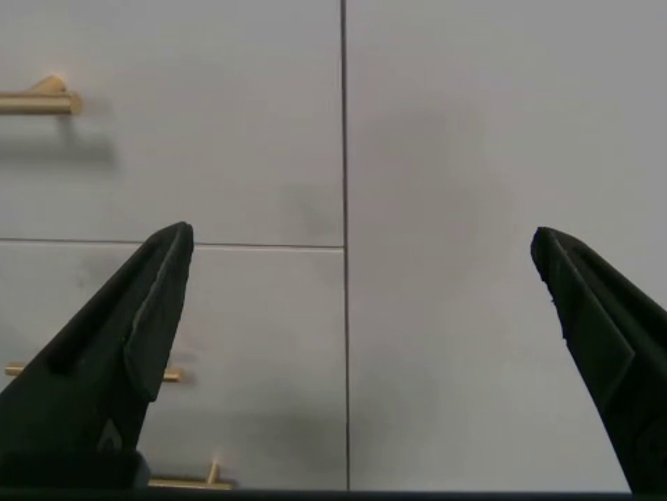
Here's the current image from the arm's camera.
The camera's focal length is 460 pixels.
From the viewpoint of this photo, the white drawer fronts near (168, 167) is 9.8 inches away.
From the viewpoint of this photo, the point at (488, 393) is 15.6 inches away.
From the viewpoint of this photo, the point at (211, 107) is 8.8 inches away.
